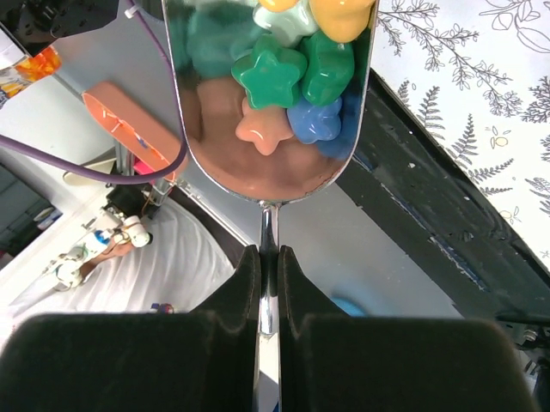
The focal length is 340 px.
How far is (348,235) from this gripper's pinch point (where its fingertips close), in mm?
314

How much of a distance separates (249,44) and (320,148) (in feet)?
0.139

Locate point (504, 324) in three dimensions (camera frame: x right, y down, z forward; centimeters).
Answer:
(26.2, 13.2, 38.2)

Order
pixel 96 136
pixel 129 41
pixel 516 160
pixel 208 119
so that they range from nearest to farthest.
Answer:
pixel 208 119 → pixel 516 160 → pixel 129 41 → pixel 96 136

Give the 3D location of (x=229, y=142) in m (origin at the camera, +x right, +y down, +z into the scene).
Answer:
(-0.017, -0.024, 0.121)

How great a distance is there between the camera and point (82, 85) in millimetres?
627

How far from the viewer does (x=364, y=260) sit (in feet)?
1.561

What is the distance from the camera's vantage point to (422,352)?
3.2 cm

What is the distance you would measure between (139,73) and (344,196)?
32.0cm

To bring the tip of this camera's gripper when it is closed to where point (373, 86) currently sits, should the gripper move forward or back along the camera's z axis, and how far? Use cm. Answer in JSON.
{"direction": "forward", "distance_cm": 10.2}

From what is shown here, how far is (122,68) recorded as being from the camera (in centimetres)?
47.2

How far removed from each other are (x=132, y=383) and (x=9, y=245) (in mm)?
2246

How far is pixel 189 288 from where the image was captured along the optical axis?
2.887ft

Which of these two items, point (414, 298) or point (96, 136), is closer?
point (414, 298)

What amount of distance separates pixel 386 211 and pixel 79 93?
0.648m

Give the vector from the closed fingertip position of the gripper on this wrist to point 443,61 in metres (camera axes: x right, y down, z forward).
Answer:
(0.105, -0.110, 0.055)

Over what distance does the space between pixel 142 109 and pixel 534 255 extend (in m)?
0.529

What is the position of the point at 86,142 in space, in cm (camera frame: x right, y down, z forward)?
(-99.7, -35.8, 176.8)

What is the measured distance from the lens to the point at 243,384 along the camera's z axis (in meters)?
0.061

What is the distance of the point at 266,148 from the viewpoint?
0.394 ft

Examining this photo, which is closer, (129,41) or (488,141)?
(488,141)

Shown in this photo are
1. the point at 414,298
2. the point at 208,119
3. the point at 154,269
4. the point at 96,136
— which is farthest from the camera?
the point at 96,136

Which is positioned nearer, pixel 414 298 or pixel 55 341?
pixel 55 341

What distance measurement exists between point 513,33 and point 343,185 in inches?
8.26

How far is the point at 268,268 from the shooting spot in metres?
0.125

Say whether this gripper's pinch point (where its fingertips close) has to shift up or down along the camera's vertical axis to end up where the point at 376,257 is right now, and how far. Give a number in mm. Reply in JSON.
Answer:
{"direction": "down", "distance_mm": 45}
